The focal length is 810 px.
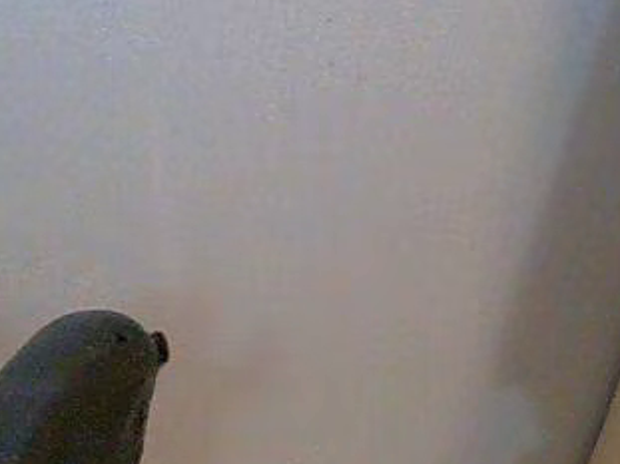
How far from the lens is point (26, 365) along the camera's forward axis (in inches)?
3.32

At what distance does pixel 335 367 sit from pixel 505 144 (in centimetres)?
22.6

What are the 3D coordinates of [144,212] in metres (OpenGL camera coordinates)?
(-0.112, 0.013, -0.566)

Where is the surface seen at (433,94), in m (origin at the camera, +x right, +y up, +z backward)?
(0.079, 0.086, -0.519)

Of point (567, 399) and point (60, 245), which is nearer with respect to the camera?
point (60, 245)

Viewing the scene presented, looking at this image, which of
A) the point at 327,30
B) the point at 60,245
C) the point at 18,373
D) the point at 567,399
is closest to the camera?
the point at 18,373

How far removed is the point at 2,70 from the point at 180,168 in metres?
0.121

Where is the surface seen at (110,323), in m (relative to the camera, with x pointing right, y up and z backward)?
(-0.023, -0.011, -0.097)

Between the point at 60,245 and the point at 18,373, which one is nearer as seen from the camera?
the point at 18,373

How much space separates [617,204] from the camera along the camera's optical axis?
22.05 inches

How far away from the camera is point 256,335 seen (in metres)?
0.626

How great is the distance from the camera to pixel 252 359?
639 millimetres

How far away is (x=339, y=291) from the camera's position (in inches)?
23.75

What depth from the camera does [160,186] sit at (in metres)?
0.554

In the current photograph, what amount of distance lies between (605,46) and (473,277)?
0.614ft

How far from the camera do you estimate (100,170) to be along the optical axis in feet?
1.798

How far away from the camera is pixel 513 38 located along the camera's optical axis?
0.498m

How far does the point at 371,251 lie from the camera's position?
0.584 m

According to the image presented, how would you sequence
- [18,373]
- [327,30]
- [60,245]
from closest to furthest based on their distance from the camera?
[18,373] < [327,30] < [60,245]

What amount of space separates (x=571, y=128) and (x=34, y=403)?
501 millimetres

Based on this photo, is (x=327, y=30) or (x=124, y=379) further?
(x=327, y=30)

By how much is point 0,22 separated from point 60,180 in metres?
0.107

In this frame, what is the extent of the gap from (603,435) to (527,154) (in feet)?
0.867
